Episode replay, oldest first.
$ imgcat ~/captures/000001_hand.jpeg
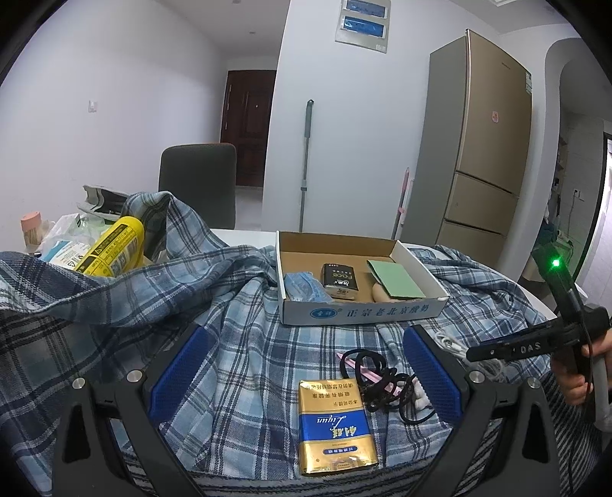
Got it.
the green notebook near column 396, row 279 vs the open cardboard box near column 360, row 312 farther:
The green notebook.
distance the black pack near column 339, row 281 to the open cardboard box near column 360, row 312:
0.067 m.
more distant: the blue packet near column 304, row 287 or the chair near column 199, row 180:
The chair.
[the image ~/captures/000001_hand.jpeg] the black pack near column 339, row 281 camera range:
0.327 m.
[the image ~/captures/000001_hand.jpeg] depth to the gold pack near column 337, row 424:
0.148 m.
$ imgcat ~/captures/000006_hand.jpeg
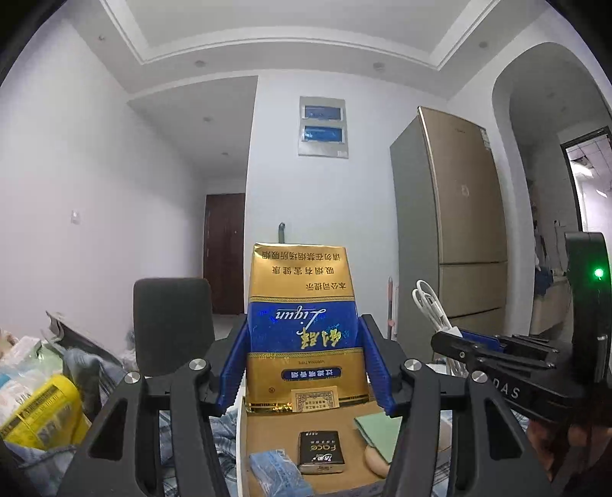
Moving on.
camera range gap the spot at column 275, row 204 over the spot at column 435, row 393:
1.324 m.
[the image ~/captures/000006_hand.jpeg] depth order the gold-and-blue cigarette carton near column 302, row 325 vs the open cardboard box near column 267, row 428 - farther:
The open cardboard box.
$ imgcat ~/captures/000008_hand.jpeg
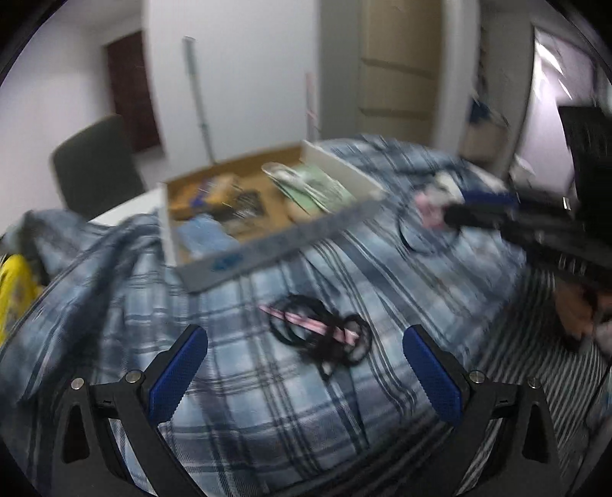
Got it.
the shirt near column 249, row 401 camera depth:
0.139 m.
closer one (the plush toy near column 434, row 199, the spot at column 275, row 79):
The plush toy near column 434, row 199.
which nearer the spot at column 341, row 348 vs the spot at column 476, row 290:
The spot at column 341, row 348.
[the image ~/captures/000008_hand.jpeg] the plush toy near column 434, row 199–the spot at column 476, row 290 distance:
0.129 m.
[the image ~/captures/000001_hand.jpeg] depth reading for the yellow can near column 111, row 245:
0.170 m.
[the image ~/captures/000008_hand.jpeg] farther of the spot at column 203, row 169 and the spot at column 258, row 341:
The spot at column 203, row 169.
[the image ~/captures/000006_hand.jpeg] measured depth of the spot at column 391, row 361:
0.079 m.
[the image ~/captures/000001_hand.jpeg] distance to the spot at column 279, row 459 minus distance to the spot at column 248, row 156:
-3.572 m.
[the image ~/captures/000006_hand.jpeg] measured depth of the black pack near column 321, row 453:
0.193 m.
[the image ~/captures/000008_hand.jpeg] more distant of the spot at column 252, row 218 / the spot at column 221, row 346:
The spot at column 252, row 218.
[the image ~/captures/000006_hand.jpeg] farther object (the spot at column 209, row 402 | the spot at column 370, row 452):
The spot at column 370, row 452.
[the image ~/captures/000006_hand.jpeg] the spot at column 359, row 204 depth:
1.414 m.
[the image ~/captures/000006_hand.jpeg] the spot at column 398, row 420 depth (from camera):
0.238 m.
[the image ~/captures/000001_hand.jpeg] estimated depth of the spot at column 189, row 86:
2.043 m.
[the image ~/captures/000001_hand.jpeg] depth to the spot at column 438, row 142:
1.025 m.
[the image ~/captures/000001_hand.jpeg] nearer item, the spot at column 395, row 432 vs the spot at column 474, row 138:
The spot at column 395, row 432.
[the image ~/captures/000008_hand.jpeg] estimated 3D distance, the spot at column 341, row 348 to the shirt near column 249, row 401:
0.075 m.
